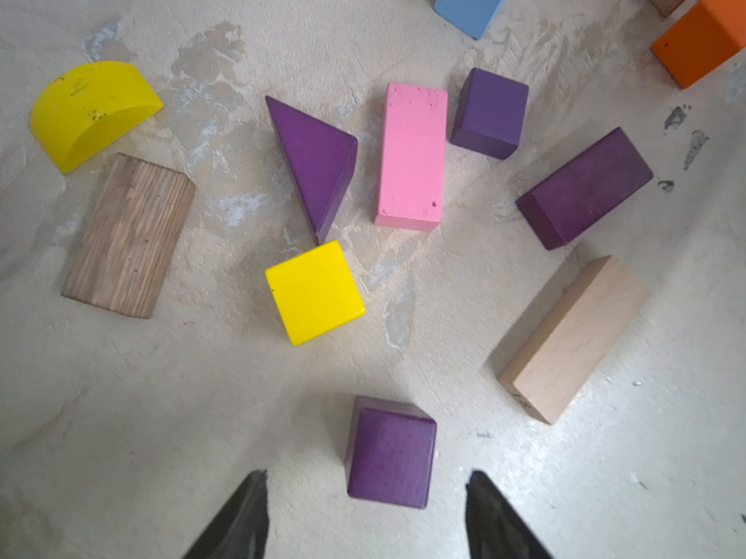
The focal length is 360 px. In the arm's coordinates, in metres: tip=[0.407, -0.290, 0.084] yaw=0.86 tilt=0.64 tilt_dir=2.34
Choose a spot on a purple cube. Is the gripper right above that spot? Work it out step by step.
Purple cube: pixel (391, 456)
Going straight down, the gripper lands at: (362, 450)
Offset right in the image ≈ 0.010 m
Offset up in the image ≈ -0.003 m
Image right, in the arm's axes = (cos(yaw), sin(yaw)) = (cos(0.86), sin(0.86)) = (0.652, 0.758)
Image up, in the arm's axes = (-sin(yaw), cos(yaw)) = (-0.758, 0.652)
Move = offset right * image right + offset up * image up = 0.010 * (0.652, 0.758) + (-0.003) * (-0.758, 0.652) = (0.009, 0.006) m
Target = tip + move = (0.407, -0.290) + (0.009, 0.006) = (0.416, -0.284) m
Length of the move = sqrt(0.009^2 + 0.006^2) = 0.011 m
Lined up (within 0.02 m)? 0.011 < 0.02, so yes
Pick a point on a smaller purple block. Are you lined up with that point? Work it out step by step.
Smaller purple block: pixel (488, 111)
Going straight down, the gripper lands at: (362, 450)
Offset right in the image ≈ 0.059 m
Offset up in the image ≈ 0.135 m
Image right, in the arm's axes = (cos(yaw), sin(yaw)) = (cos(0.86), sin(0.86)) = (0.652, 0.758)
Image up, in the arm's axes = (-sin(yaw), cos(yaw)) = (-0.758, 0.652)
Move = offset right * image right + offset up * image up = 0.059 * (0.652, 0.758) + 0.135 * (-0.758, 0.652) = (-0.064, 0.133) m
Target = tip + move = (0.407, -0.290) + (-0.064, 0.133) = (0.343, -0.157) m
Length of the move = sqrt((-0.064)^2 + 0.133^2) = 0.148 m
Lined up (within 0.02 m)? 0.148 >= 0.02, so no
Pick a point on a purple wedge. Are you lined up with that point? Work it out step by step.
Purple wedge: pixel (317, 160)
Going straight down, the gripper lands at: (362, 450)
Offset right in the image ≈ -0.019 m
Offset up in the image ≈ 0.101 m
Image right, in the arm's axes = (cos(yaw), sin(yaw)) = (cos(0.86), sin(0.86)) = (0.652, 0.758)
Image up, in the arm's axes = (-sin(yaw), cos(yaw)) = (-0.758, 0.652)
Move = offset right * image right + offset up * image up = -0.019 * (0.652, 0.758) + 0.101 * (-0.758, 0.652) = (-0.089, 0.051) m
Target = tip + move = (0.407, -0.290) + (-0.089, 0.051) = (0.318, -0.239) m
Length of the move = sqrt((-0.089)^2 + 0.051^2) = 0.103 m
Lined up (within 0.02 m)? 0.103 >= 0.02, so no
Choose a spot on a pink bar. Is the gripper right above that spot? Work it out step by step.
Pink bar: pixel (411, 156)
Going straight down, the gripper lands at: (362, 450)
Offset right in the image ≈ 0.022 m
Offset up in the image ≈ 0.113 m
Image right, in the arm's axes = (cos(yaw), sin(yaw)) = (cos(0.86), sin(0.86)) = (0.652, 0.758)
Image up, in the arm's axes = (-sin(yaw), cos(yaw)) = (-0.758, 0.652)
Move = offset right * image right + offset up * image up = 0.022 * (0.652, 0.758) + 0.113 * (-0.758, 0.652) = (-0.071, 0.090) m
Target = tip + move = (0.407, -0.290) + (-0.071, 0.090) = (0.336, -0.200) m
Length of the move = sqrt((-0.071)^2 + 0.090^2) = 0.115 m
Lined up (within 0.02 m)? 0.115 >= 0.02, so no
